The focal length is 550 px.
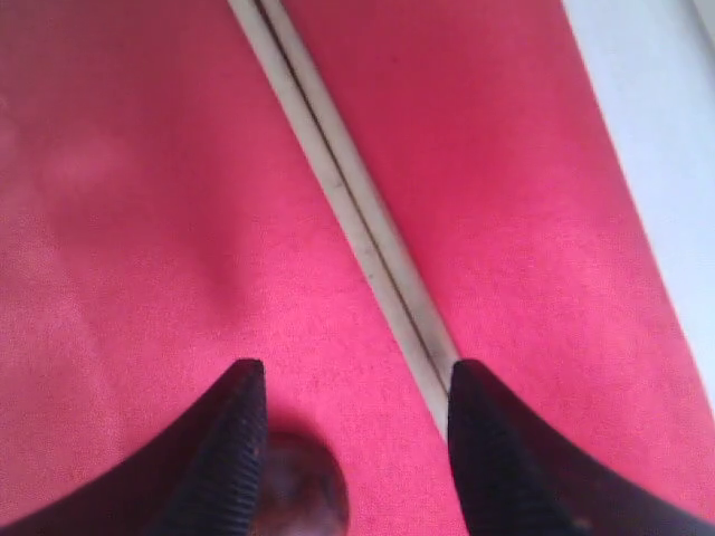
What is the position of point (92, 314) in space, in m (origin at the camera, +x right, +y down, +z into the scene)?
(-0.068, 0.018, 0.143)

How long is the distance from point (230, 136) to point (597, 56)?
0.098m

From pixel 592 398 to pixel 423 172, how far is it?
0.232 feet

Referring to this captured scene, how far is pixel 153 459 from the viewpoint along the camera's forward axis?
78mm

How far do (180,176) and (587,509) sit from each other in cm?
11.8

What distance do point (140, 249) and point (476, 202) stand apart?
0.288ft

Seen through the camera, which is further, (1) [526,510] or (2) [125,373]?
(2) [125,373]

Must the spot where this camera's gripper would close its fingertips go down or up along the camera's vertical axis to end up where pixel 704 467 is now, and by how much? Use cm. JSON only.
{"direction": "down", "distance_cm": 2.2}

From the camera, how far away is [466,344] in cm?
14.0

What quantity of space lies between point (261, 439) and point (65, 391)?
0.210ft

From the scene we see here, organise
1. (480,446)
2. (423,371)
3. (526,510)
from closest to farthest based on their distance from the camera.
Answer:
(526,510)
(480,446)
(423,371)

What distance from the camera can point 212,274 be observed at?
0.470ft

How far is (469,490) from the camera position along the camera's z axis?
0.103m

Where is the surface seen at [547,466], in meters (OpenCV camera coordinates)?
(0.027, 0.031, 0.077)

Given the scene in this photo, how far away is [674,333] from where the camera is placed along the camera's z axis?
0.141 metres

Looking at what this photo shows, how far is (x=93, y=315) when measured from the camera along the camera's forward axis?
0.143 m

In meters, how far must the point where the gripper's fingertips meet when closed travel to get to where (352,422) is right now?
0.024

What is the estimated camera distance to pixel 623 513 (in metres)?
0.066

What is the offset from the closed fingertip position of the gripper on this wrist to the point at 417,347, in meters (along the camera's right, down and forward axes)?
(0.014, -0.008, 0.020)

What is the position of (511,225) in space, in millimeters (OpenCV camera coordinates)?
(40, -5, 141)

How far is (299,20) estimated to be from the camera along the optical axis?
14.4 cm

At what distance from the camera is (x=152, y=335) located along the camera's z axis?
14.3 cm

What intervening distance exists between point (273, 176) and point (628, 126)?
0.307ft

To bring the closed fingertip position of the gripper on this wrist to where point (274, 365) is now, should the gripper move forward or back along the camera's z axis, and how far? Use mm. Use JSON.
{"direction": "forward", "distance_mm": 22}

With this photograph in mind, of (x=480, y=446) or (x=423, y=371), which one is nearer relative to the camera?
(x=480, y=446)

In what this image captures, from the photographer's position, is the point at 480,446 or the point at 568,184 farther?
the point at 568,184

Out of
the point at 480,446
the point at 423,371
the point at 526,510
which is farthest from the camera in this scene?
the point at 423,371
